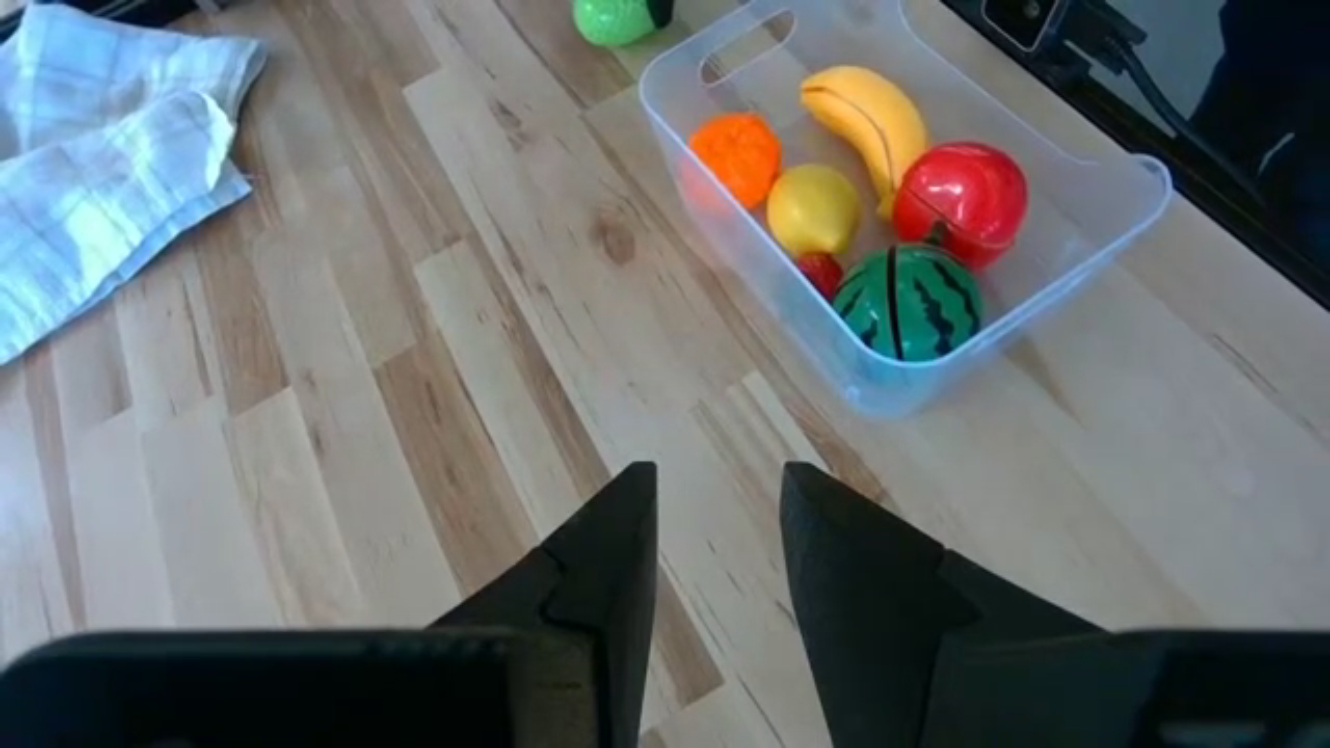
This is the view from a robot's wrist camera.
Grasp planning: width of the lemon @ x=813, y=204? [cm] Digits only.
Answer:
4.6
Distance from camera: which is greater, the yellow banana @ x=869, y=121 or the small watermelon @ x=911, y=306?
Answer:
yellow banana
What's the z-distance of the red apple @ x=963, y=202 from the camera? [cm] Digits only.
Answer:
29.7
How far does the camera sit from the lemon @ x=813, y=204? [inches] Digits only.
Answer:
12.3
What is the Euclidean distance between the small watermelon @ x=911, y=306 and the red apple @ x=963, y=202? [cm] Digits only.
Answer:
6.1
